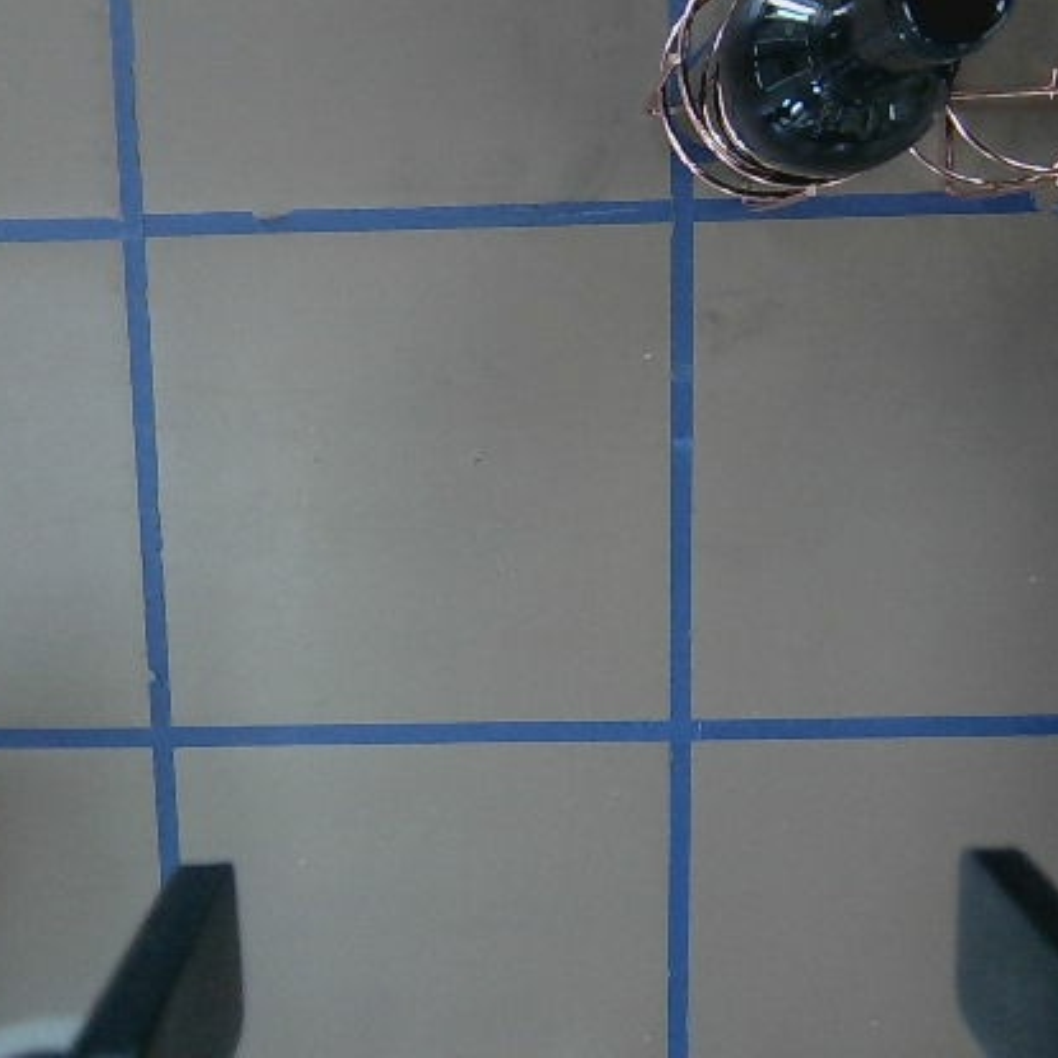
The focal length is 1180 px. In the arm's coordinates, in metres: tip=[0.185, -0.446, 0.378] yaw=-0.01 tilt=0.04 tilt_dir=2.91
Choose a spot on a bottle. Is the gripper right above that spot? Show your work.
Bottle: pixel (840, 44)
Going straight down, the gripper lands at: (564, 502)
Error right in the image ≈ 0.075 m
Error up in the image ≈ 0.153 m
Image right, in the arm's axes = (cos(yaw), sin(yaw)) = (cos(-0.01), sin(-0.01)) = (1.000, -0.010)
Image up, in the arm's axes = (-sin(yaw), cos(yaw)) = (0.010, 1.000)
Move = error right · image right + error up · image up = 0.075 · (1.000, -0.010) + 0.153 · (0.010, 1.000) = (0.077, 0.152) m
New position = tip + move = (0.185, -0.446) + (0.077, 0.152) = (0.262, -0.294) m
Distance to move = √(0.077² + 0.152²) = 0.170 m
Lined up (within 0.02 m)? 0.170 ≥ 0.02, so no
